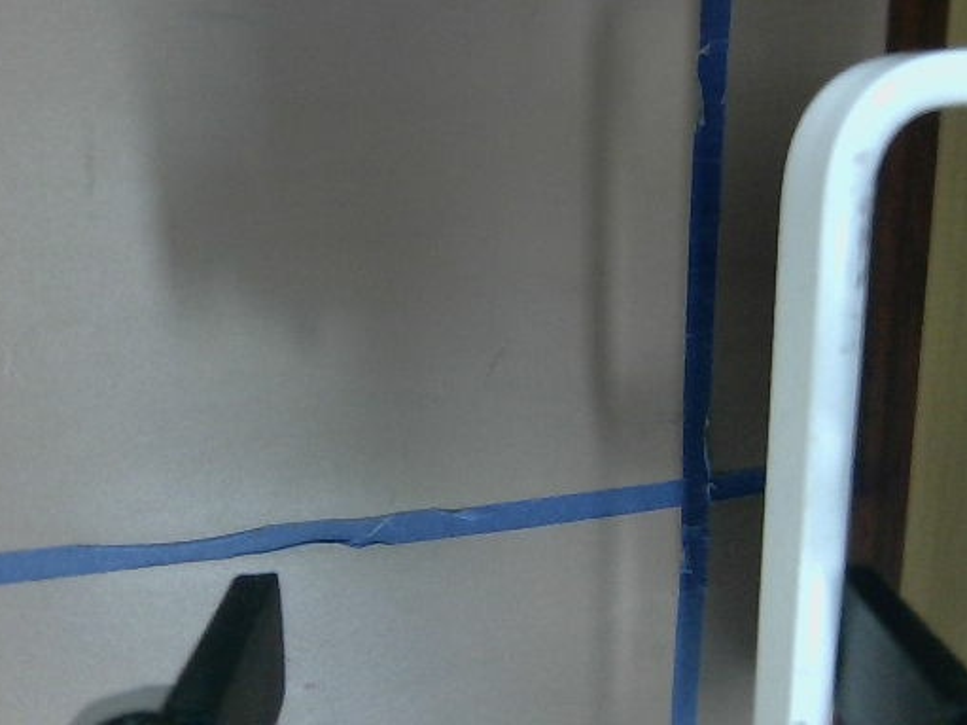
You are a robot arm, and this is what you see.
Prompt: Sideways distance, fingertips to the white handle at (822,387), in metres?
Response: 0.052 m right.

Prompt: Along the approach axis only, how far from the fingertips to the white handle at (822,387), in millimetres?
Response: 8 mm.

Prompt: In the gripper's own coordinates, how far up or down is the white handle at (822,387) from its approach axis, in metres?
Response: 0.036 m up.

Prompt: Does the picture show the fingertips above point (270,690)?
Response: Yes.

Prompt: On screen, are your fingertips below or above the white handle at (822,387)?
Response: Below.

